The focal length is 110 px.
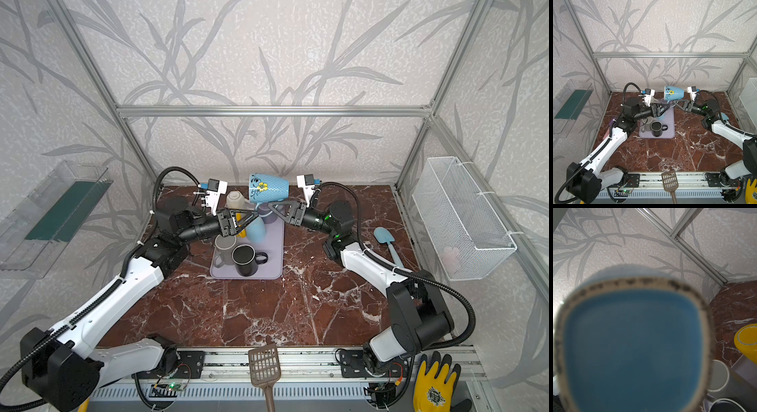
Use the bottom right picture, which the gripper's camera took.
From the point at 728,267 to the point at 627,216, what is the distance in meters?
0.593

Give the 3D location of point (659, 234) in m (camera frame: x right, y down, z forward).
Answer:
(0.016, -0.406, 0.686)

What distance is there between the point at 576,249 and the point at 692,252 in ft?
2.188

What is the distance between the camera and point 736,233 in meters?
0.516

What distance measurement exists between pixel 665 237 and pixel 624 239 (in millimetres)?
233

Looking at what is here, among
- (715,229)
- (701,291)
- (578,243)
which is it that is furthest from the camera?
(701,291)

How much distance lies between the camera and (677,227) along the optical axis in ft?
1.982

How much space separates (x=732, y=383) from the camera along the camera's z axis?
0.289m

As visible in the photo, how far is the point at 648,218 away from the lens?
64.9 cm

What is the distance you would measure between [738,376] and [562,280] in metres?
0.836

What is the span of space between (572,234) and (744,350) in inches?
34.20

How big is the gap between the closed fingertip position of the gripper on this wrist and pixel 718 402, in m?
0.287

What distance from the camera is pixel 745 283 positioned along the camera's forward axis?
2.053 feet

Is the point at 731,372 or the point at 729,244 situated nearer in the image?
the point at 731,372

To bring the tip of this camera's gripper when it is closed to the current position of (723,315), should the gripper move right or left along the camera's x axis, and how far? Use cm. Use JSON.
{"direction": "right", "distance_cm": 31.6}

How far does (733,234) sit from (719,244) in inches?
2.76

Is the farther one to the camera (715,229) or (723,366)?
(715,229)

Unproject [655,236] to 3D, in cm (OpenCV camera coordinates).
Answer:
(0.0, -39.9, 68.3)

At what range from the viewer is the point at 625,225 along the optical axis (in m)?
0.636

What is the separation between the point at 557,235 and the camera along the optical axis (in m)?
0.547

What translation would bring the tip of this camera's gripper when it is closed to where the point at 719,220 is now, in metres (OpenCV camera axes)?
(0.257, -0.368, 0.414)

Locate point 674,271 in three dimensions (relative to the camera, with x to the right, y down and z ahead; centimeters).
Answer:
(10.9, -21.6, 73.4)

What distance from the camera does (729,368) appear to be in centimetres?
31.0

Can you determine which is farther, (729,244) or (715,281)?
(715,281)

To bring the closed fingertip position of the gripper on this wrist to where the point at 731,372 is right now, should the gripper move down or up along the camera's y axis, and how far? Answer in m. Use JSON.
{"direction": "down", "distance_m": 0.080}

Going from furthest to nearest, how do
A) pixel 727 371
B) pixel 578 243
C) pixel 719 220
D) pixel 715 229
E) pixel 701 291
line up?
pixel 701 291, pixel 578 243, pixel 715 229, pixel 719 220, pixel 727 371

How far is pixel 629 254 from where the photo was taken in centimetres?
65.9
